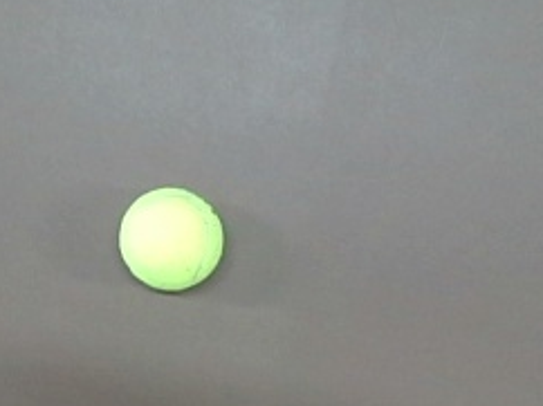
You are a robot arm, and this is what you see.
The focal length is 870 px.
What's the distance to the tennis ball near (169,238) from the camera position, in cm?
That's 54.7 cm.
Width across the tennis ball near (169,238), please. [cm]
Around 6.6 cm, I'd say.
